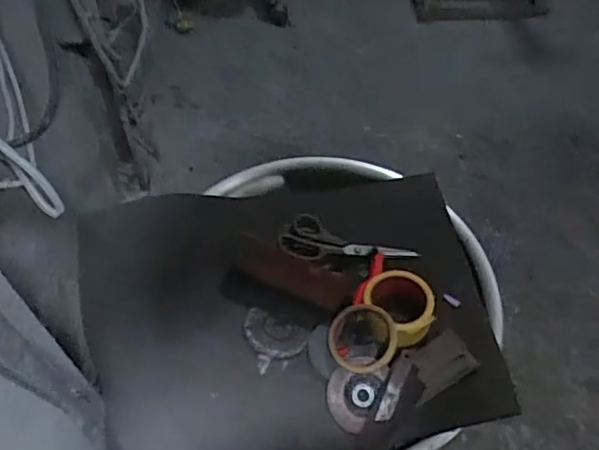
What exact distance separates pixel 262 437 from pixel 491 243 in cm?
73.7

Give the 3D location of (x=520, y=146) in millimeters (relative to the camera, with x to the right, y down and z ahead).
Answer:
(493, -175, 1325)

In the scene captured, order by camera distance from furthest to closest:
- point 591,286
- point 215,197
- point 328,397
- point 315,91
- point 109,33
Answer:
point 315,91 > point 591,286 > point 109,33 > point 215,197 > point 328,397

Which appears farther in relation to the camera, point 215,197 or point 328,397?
point 215,197

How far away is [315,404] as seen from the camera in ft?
2.38

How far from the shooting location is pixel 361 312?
0.75 m

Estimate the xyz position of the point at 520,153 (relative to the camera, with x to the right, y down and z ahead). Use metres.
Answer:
(0.492, -0.159, 1.322)

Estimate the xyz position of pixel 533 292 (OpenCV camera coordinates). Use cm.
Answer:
(48.2, 13.9, 122.2)

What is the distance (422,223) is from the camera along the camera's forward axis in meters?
0.86

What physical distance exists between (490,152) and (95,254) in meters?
0.91

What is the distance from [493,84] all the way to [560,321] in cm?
53.3

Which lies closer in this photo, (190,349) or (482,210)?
(190,349)

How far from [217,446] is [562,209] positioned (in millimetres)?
952

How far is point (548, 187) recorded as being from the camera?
1318 mm

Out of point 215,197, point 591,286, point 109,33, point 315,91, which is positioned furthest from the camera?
point 315,91

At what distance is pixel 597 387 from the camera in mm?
1140

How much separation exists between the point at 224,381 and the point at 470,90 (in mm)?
915

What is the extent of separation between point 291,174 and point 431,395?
38.2cm

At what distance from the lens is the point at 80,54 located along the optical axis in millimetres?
1006

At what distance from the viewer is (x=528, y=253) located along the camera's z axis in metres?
1.26

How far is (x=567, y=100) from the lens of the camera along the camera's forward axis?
1.41 meters

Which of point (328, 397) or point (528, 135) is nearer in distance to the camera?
point (328, 397)

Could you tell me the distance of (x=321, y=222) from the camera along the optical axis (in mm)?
862
